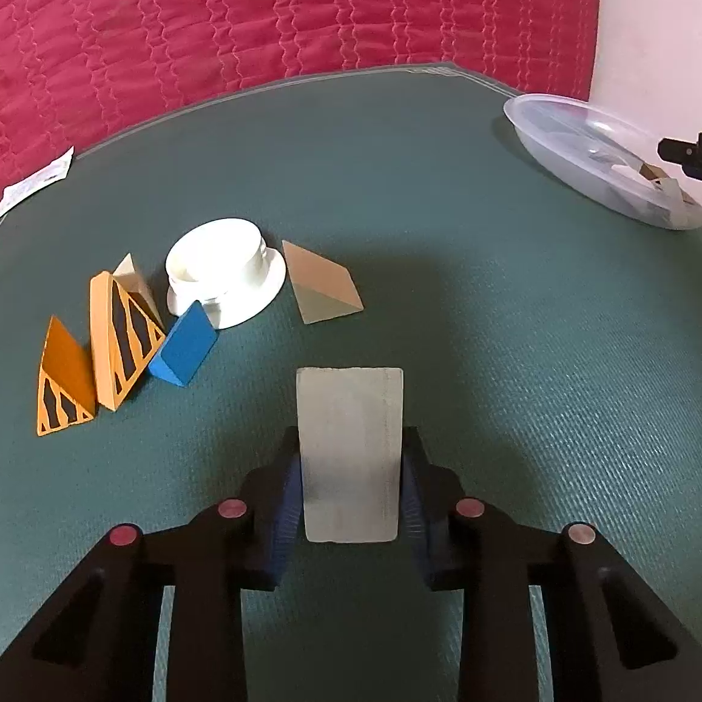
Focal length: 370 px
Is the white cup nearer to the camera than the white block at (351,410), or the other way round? white block
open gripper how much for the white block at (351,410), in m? 0.029
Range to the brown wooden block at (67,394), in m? 0.120
